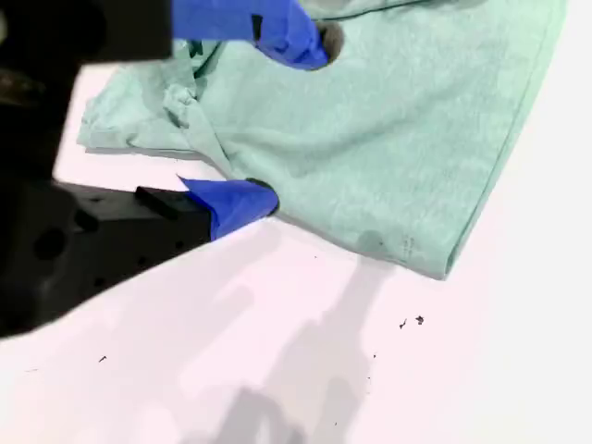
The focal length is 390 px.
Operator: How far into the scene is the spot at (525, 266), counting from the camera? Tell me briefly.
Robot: The depth of the spot at (525, 266) is 14.6 cm.
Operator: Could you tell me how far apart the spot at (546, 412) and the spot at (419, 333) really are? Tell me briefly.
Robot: The distance from the spot at (546, 412) to the spot at (419, 333) is 4.5 cm.
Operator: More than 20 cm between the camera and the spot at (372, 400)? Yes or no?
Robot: No.
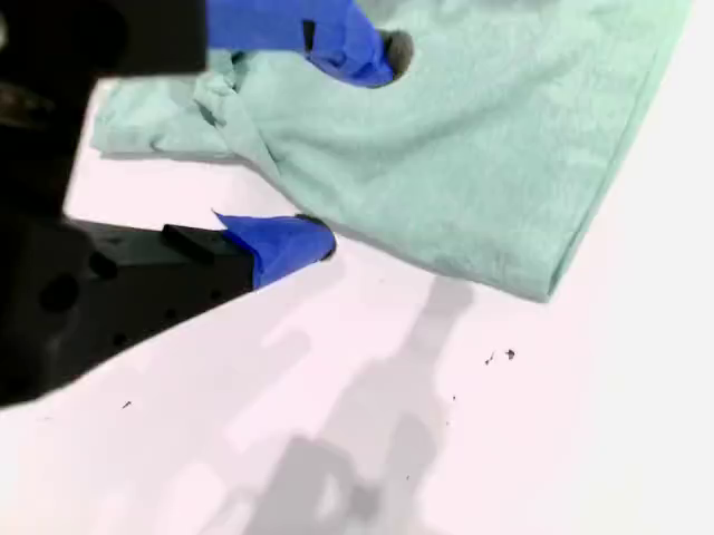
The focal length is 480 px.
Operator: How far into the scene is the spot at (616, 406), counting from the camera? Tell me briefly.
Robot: The depth of the spot at (616, 406) is 13.6 cm.
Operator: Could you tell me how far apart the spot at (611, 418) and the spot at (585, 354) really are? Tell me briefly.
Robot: The distance from the spot at (611, 418) to the spot at (585, 354) is 2.0 cm.
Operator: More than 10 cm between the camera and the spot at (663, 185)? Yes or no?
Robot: Yes.
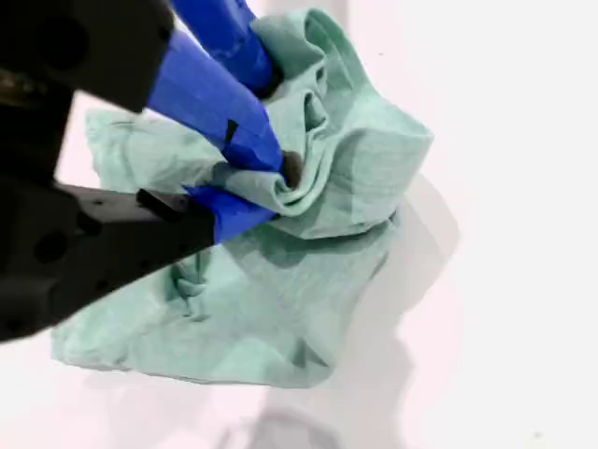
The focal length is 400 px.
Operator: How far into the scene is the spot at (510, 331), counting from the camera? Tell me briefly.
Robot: The depth of the spot at (510, 331) is 12.9 cm.
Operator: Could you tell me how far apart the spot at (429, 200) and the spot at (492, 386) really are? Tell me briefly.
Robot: The distance from the spot at (429, 200) to the spot at (492, 386) is 7.0 cm.
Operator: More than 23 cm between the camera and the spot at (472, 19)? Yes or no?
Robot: No.
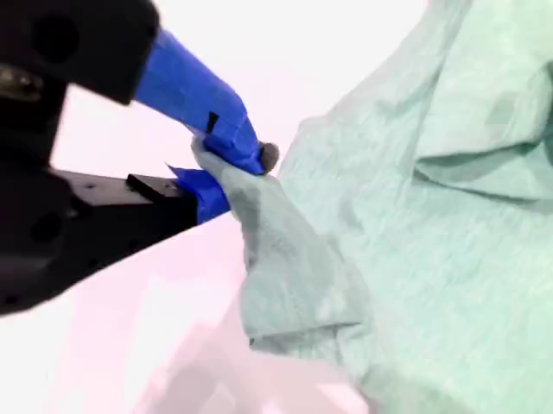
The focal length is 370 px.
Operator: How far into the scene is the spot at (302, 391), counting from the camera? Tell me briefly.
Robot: The depth of the spot at (302, 391) is 14.8 cm.
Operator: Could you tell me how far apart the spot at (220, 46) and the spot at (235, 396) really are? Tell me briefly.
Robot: The distance from the spot at (220, 46) to the spot at (235, 396) is 22.0 cm.
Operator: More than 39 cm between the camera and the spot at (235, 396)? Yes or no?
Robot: No.
